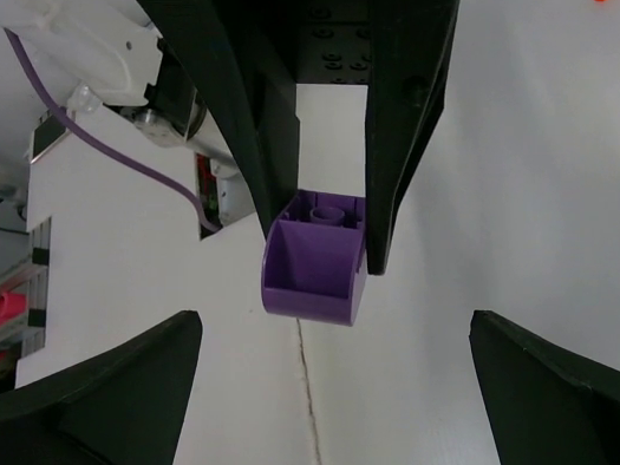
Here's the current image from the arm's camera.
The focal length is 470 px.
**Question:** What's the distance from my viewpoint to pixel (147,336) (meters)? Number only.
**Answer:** 0.119

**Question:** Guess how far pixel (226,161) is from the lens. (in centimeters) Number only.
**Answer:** 54.8

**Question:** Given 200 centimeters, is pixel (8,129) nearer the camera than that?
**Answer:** Yep

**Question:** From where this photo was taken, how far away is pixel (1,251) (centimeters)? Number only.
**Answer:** 139.8

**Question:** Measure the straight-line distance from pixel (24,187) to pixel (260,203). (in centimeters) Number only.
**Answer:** 125.5

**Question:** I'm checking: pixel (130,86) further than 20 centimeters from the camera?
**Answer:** Yep

